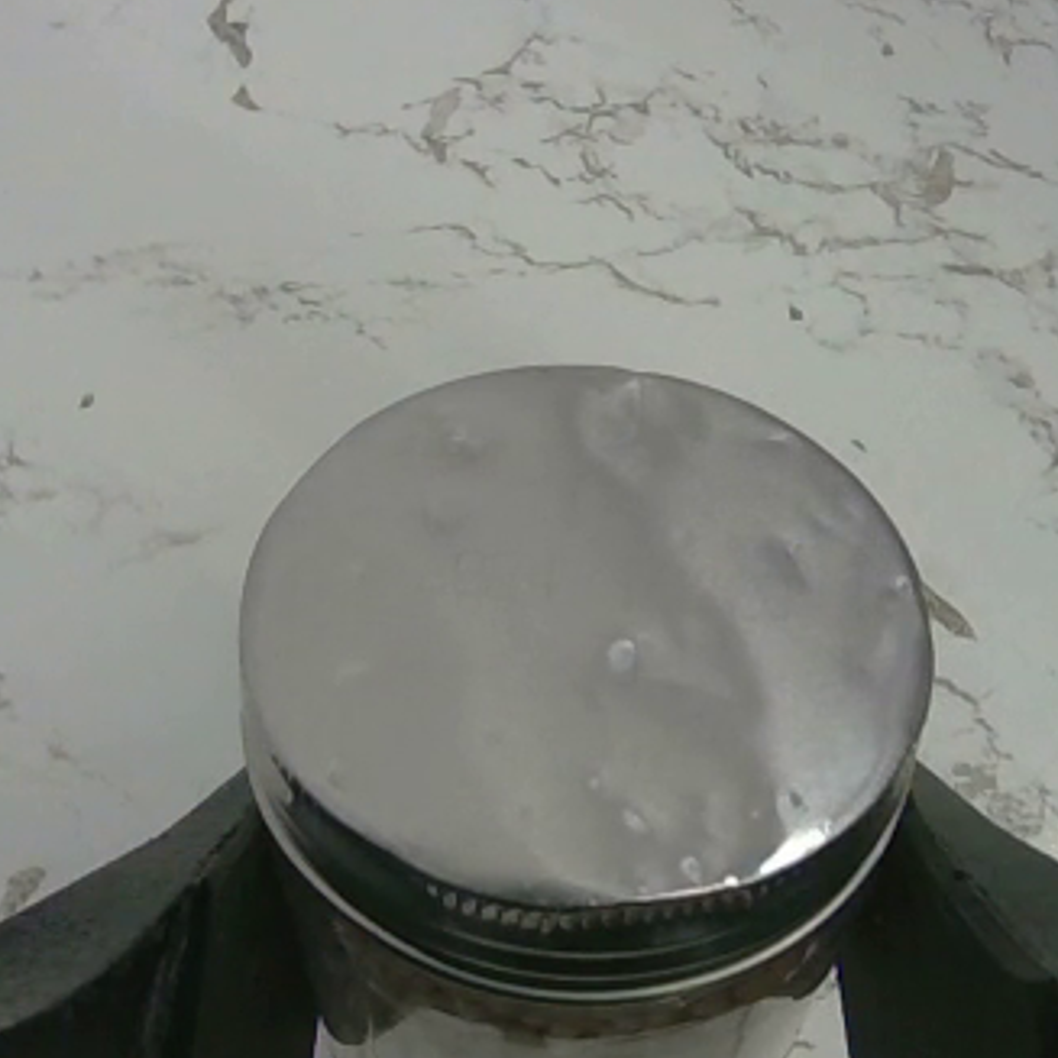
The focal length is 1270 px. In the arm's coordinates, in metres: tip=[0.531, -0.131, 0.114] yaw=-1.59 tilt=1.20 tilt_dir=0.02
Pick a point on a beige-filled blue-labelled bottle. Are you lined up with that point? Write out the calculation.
Beige-filled blue-labelled bottle: at (590, 642)
Going straight down, the gripper lands at: (590, 758)
Error right in the image ≈ 0.006 m
Error up in the image ≈ -0.001 m
Image right, in the arm's axes = (cos(yaw), sin(yaw)) = (cos(-1.59), sin(-1.59)) = (-0.019, -1.000)
Image up, in the arm's axes = (-sin(yaw), cos(yaw)) = (1.000, -0.019)
Move = error right × image right + error up × image up = 0.006 × (-0.019, -1.000) + (-0.001) × (1.000, -0.019) = (-0.001, -0.006) m
New position = tip + move = (0.531, -0.131) + (-0.001, -0.006) = (0.530, -0.137) m
Length of the move = √((-0.001)² + (-0.006)²) = 0.006 m
Lined up (within 0.02 m)? 0.006 < 0.02, so yes
